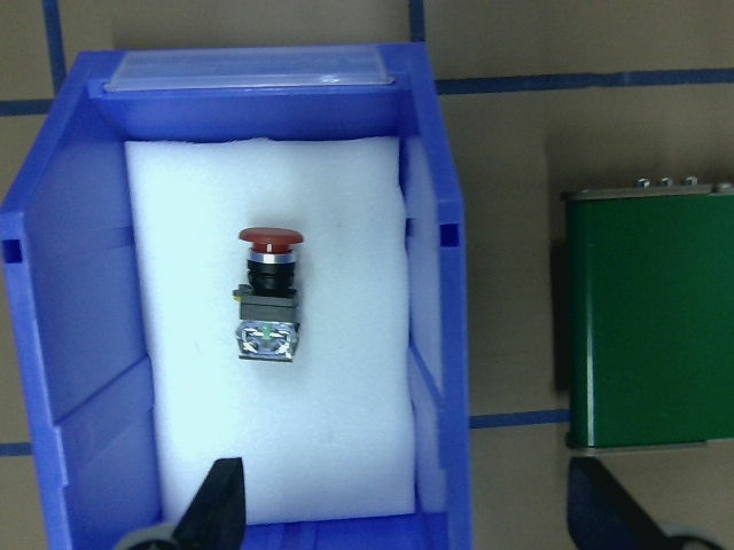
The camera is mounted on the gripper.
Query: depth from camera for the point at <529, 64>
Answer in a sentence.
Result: The distance from the camera to the point at <529, 64> comes out to 14.2 in.
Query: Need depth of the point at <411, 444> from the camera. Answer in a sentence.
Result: From where the picture was taken, the point at <411, 444> is about 14.0 in away.
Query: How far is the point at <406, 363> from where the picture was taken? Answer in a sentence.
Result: The photo places the point at <406, 363> at a depth of 13.7 in.
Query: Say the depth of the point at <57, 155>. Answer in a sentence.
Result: From the viewpoint of this photo, the point at <57, 155> is 10.1 in away.
